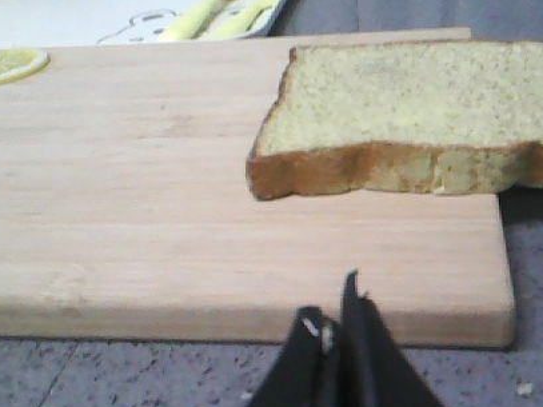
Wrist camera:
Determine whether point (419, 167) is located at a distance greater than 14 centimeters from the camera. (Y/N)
Y
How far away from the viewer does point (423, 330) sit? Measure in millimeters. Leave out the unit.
198
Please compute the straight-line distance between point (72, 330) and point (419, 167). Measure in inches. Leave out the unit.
5.3
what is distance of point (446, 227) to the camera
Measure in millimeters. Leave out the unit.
225
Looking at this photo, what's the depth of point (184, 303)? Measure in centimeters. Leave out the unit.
21.2
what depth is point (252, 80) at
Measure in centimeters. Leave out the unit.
35.3
